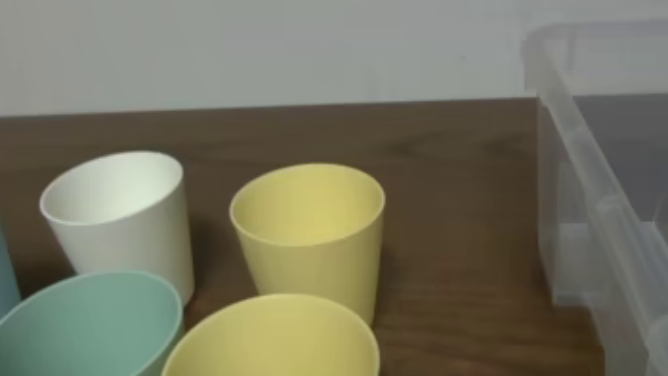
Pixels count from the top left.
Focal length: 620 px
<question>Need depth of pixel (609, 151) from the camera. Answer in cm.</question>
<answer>35.7cm</answer>
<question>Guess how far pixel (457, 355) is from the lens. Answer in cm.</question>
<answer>32.1cm</answer>
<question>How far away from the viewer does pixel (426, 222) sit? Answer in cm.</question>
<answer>42.7cm</answer>
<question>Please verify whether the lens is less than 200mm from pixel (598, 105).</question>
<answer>No</answer>
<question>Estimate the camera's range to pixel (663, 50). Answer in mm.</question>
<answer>325mm</answer>
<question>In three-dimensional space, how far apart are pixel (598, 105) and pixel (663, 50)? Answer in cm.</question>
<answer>4.2cm</answer>
